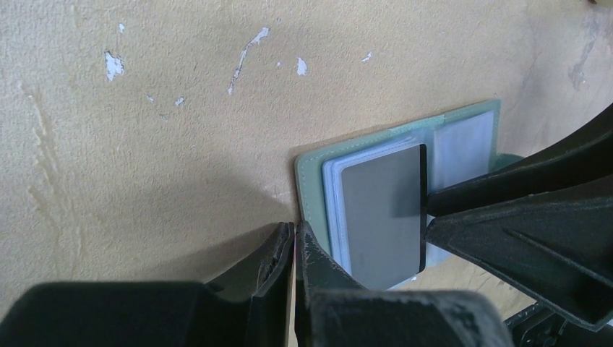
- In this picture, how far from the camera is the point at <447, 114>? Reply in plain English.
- From where the picture was taken, the point at <447, 114> is about 189 mm away.
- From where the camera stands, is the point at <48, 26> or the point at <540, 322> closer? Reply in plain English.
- Comparing the point at <48, 26> and the point at <540, 322>, the smaller distance from the camera belongs to the point at <48, 26>.
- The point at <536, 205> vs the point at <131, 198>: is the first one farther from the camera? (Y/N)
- Y.
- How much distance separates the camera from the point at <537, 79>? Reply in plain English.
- The distance from the camera to the point at <537, 79> is 236 mm.
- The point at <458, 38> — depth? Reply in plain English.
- The point at <458, 38> lies at roughly 181 mm from the camera.
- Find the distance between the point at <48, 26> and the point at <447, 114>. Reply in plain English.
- A string stretched from the point at <48, 26> to the point at <447, 114> would measure 189 mm.
